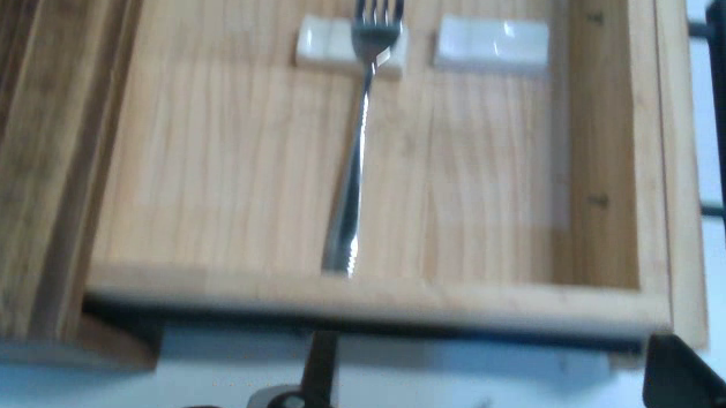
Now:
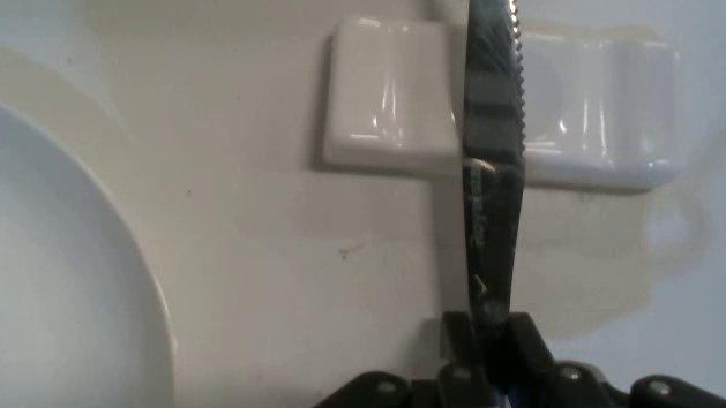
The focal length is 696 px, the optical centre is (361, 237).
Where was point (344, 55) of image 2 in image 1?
out of view
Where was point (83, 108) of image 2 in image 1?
out of view
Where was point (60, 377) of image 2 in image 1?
out of view
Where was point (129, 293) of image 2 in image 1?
out of view
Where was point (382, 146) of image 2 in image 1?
out of view
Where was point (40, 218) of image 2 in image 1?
out of view
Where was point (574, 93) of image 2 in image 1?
out of view
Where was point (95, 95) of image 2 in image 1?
out of view
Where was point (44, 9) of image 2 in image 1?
out of view
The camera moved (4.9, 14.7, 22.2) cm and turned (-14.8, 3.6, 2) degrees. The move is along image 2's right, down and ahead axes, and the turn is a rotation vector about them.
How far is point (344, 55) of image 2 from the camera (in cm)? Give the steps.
In image 1: out of view, so can't triangulate
Estimated depth ≈ 20.3 cm
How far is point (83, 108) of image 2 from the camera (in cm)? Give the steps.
In image 1: out of view, so can't triangulate
Estimated depth ≈ 21.3 cm
